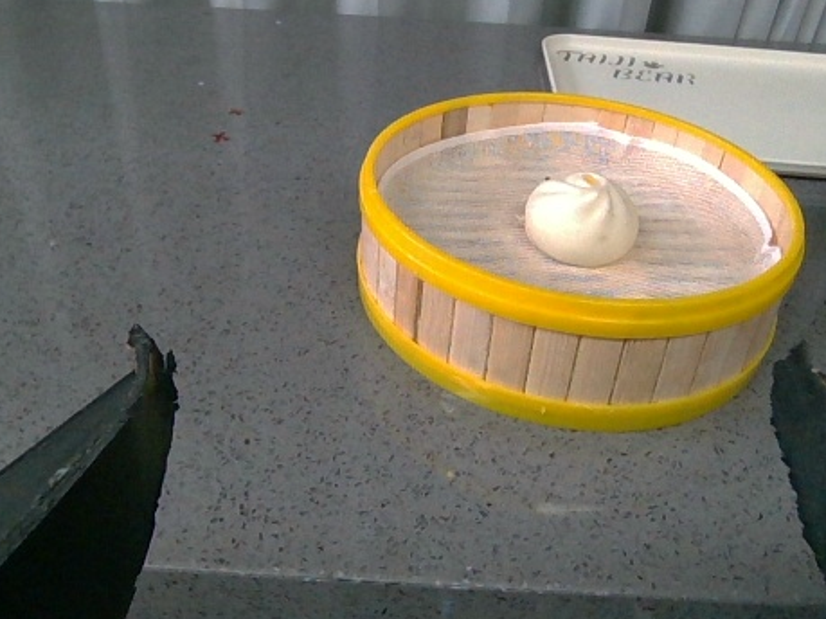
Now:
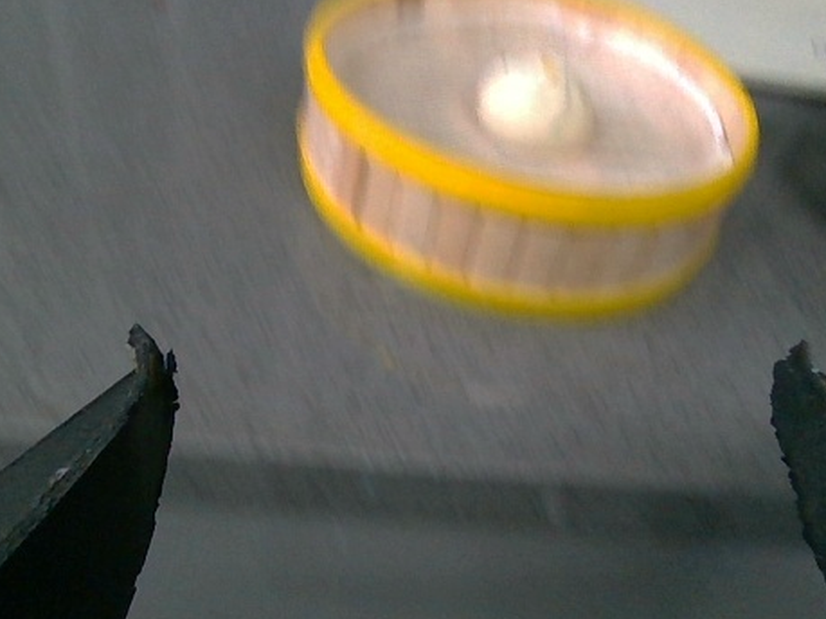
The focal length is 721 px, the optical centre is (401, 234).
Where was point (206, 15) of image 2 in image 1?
[265, 151]
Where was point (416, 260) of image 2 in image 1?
[475, 377]
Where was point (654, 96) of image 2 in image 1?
[698, 198]
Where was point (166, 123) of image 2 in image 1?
[232, 255]
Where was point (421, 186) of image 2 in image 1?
[476, 306]
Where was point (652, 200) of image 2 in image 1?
[702, 305]
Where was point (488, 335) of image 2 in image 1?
[551, 448]
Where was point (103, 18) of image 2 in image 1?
[173, 162]
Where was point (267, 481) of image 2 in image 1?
[339, 607]
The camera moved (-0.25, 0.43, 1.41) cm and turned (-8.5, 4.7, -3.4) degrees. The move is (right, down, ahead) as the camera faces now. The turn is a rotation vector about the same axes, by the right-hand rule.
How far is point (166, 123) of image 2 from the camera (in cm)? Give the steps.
Same point in image 1: (232, 255)
Lens distortion: small
Corrected for the turn = (232, 255) rotated by (8.5, -4.7, 3.4) degrees = (169, 135)
Shift in y = 135 − 123 = 12 px
Pixels from centre = 135 − 234 = -99 px
Depth = (focal length × move down − pixels from centre × move ahead) / shift = (721 × 0.43 − (-99) × 1.41) / 12 = (310.03 − (-139.59)) / 12 = 449.62 / 12 = 37.5 cm
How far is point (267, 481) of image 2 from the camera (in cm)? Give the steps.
Same point in image 1: (339, 607)
Lens distortion: small
Corrected for the turn = (339, 607) rotated by (8.5, -4.7, 3.4) degrees = (267, 478)
Shift in y = 478 − 481 = -3 px, too small to triangulate
Depth by eye ≈ 24.0 cm
